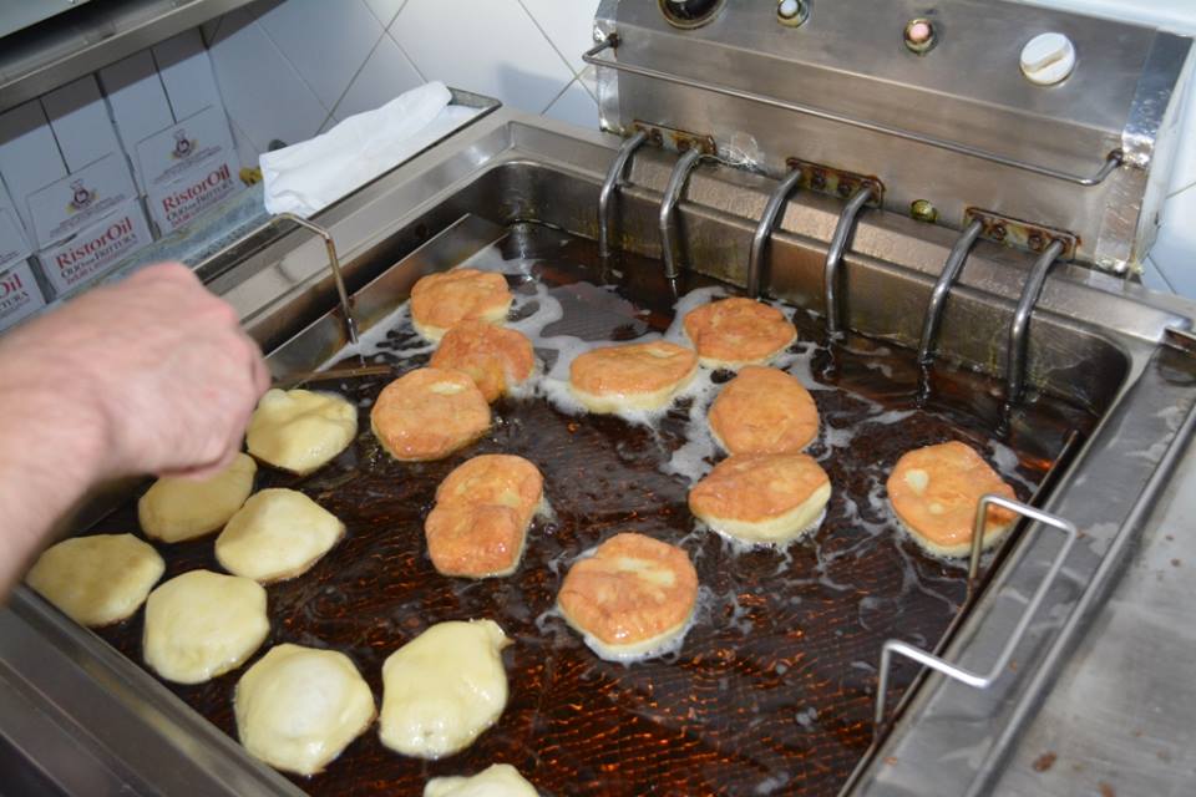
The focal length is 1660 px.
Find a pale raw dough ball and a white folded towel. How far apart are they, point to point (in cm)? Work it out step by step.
Pale raw dough ball: at (302, 707), depth ≈ 106.9 cm
White folded towel: at (358, 150), depth ≈ 148.5 cm
Offset in the image plane ≈ 42.2 cm
Depth offset = 148.5 − 106.9 = 41.6 cm
Total distance = √(offset in the image plane² + depth offset²) = √(42.2² + 41.6²) = 59.3 cm
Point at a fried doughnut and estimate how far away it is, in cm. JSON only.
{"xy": [631, 597], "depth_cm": 112.4}
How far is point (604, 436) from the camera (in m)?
1.27
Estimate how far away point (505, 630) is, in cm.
113.7
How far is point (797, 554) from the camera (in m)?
1.17
